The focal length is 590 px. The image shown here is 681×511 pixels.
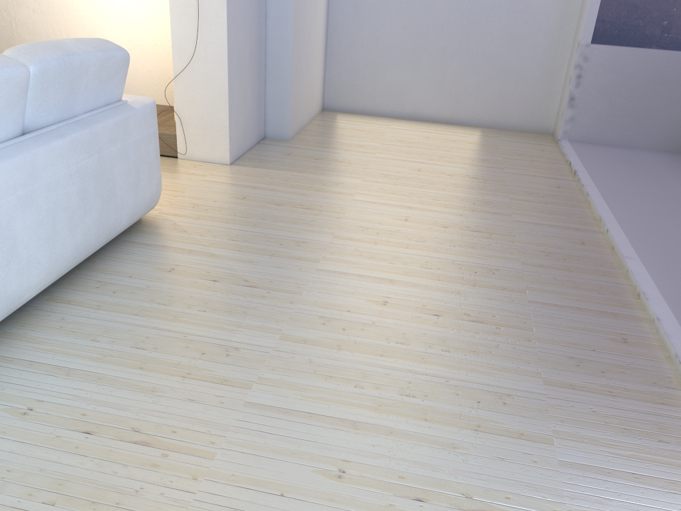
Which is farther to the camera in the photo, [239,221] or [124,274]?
[239,221]

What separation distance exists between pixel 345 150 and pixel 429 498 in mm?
3072

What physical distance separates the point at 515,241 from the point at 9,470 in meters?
2.34

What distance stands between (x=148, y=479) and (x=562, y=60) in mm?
4629

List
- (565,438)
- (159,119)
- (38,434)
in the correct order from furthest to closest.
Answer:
(159,119), (565,438), (38,434)

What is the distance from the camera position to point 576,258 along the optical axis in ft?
9.24

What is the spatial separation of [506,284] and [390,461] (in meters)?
1.20

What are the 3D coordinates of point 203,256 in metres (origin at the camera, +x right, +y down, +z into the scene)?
(-0.60, 0.00, 2.58)

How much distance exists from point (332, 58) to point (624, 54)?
7.71 feet

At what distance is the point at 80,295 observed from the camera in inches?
87.6

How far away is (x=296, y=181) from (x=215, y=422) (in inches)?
83.0

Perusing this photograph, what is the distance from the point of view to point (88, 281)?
7.62ft

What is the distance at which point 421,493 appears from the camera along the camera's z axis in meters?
1.48

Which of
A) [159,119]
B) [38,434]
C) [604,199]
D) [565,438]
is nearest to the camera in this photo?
[38,434]

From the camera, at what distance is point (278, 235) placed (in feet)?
9.28

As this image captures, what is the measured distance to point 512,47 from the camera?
16.0ft

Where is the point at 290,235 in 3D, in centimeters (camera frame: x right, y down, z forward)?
(-24, -9, 284)

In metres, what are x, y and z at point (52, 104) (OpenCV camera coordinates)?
(-1.05, -0.55, 2.16)

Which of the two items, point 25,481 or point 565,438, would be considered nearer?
point 25,481

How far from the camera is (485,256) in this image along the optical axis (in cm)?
277

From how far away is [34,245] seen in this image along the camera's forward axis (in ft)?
6.58

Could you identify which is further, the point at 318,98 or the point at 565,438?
the point at 318,98

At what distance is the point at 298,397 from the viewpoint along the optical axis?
5.85ft
